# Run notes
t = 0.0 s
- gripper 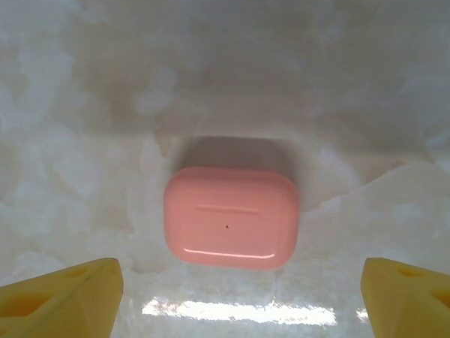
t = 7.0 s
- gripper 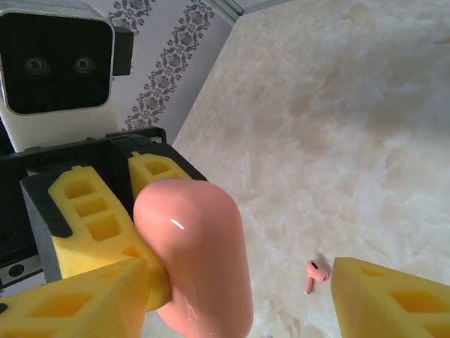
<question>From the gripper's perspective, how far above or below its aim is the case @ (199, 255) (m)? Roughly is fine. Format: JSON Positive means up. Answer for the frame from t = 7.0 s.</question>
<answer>{"up_m": 0.01}</answer>
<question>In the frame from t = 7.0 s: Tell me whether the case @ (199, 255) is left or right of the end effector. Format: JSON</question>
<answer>{"result": "left"}</answer>
